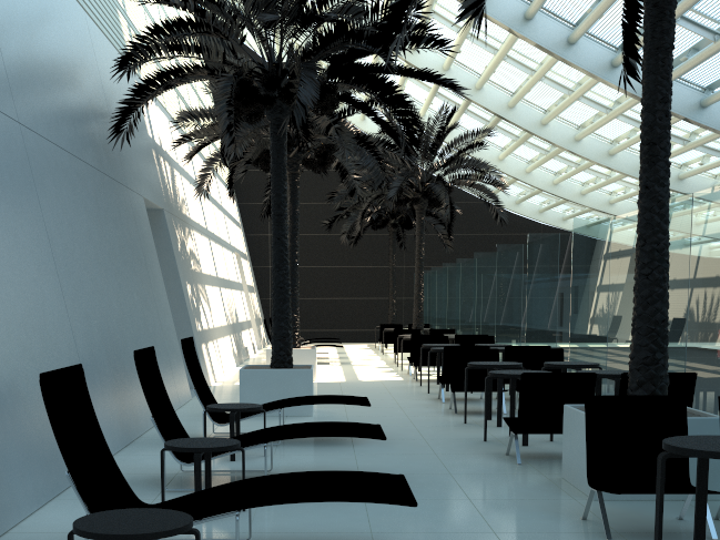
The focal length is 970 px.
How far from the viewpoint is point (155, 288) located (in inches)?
572

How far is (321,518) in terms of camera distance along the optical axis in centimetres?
670

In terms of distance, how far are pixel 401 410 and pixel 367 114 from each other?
4.39 metres

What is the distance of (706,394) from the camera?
974 cm

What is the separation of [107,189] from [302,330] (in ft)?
84.6

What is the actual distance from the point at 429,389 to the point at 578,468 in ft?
30.8

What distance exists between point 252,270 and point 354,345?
518 centimetres

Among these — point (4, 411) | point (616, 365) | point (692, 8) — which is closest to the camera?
point (4, 411)

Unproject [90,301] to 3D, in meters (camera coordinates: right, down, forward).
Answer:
(-2.86, 0.32, 10.21)

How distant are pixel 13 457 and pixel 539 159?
989 inches

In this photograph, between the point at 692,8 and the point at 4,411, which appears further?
the point at 692,8

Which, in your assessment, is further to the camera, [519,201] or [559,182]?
[519,201]

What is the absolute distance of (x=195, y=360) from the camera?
1093cm

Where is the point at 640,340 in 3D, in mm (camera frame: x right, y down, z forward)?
(2268, 583, 7951)

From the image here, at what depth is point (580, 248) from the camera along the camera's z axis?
43.3ft

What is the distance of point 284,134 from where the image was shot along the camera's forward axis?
541 inches

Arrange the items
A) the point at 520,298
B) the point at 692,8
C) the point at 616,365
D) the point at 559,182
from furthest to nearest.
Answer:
the point at 559,182, the point at 520,298, the point at 692,8, the point at 616,365

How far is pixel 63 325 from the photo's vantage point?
8.92m

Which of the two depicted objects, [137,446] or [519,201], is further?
[519,201]

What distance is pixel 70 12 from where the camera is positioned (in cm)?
1320

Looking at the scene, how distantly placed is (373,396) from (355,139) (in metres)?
5.60

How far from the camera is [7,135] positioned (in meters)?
8.71

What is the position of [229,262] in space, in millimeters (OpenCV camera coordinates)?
(-3799, -210, 28261)
